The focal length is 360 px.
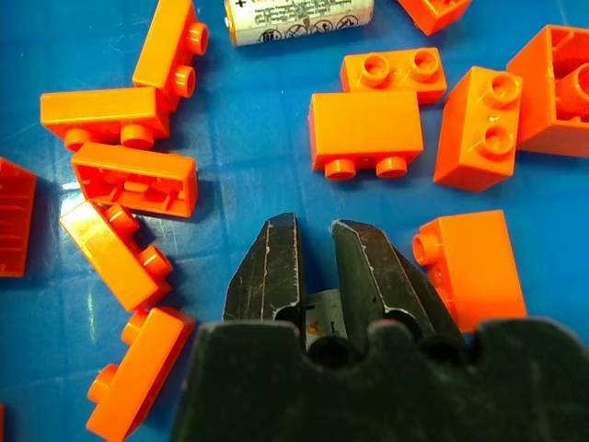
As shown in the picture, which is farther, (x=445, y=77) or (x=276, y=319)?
(x=445, y=77)

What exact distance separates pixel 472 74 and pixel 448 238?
47 mm

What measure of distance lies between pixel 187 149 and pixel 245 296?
5.6cm

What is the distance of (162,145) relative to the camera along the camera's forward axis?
0.111 m

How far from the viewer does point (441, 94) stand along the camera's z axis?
113 mm

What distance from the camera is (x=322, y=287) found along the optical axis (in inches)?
4.35

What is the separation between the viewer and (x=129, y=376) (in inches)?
3.32

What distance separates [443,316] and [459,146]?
50 millimetres

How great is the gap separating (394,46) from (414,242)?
0.220ft

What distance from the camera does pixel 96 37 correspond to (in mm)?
119

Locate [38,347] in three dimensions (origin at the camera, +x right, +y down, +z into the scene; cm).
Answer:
(-6.8, 3.5, 9.7)

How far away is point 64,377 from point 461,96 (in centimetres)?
13.5

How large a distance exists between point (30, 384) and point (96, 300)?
0.086ft

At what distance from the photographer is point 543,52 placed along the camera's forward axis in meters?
0.101

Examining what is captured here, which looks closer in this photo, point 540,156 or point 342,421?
point 342,421

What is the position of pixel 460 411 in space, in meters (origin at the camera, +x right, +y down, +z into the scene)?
(0.022, 0.025, 0.046)

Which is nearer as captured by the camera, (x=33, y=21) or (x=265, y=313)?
(x=265, y=313)

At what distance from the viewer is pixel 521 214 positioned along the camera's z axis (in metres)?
0.111

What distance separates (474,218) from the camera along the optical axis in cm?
9.5

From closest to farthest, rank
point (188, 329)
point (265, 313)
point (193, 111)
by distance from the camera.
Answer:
point (265, 313), point (188, 329), point (193, 111)

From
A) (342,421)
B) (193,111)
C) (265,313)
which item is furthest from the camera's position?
(193,111)

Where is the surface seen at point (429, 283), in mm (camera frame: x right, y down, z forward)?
(31, 14, 81)

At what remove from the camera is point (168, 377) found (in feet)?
0.322
